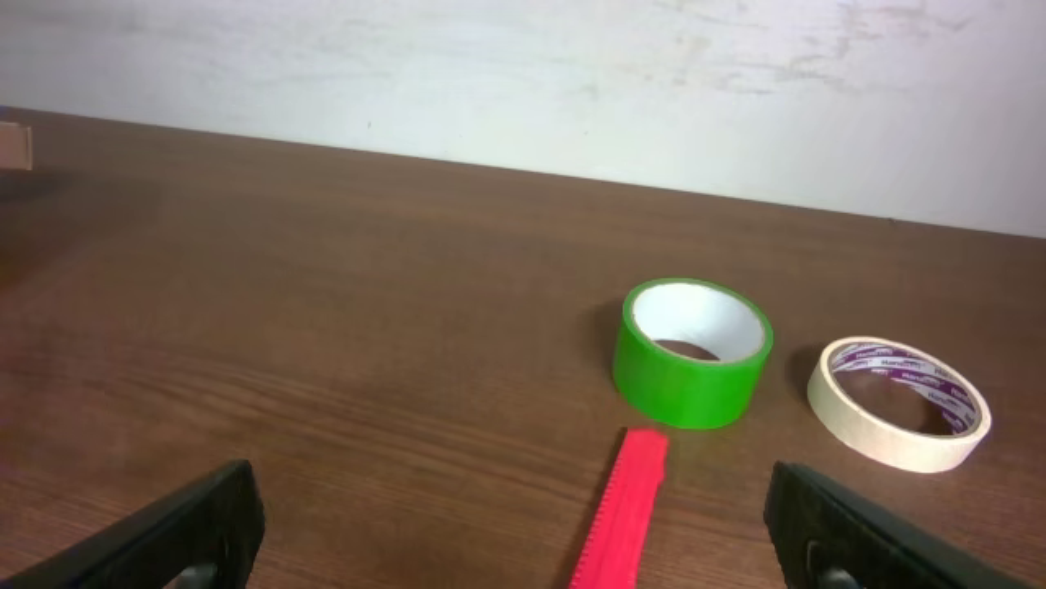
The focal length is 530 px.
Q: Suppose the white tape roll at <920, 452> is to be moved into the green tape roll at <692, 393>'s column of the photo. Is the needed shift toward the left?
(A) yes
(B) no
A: (A) yes
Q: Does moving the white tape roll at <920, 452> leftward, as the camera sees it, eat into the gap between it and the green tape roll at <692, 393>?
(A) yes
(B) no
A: (A) yes
